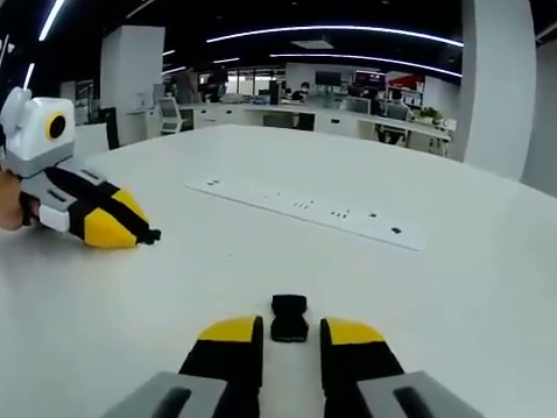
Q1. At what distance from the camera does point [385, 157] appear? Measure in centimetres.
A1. 51.6 cm from the camera.

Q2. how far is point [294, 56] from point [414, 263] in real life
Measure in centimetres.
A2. Straight line: 549.9 cm.

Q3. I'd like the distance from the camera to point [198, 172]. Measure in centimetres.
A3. 36.9 cm from the camera.

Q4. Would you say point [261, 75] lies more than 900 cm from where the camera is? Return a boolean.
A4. false

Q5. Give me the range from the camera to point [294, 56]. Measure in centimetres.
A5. Its depth is about 455.9 cm.

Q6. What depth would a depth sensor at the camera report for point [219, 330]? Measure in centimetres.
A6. 9.6 cm.

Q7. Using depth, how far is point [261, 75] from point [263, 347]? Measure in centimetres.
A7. Somewhere around 556.6 cm.

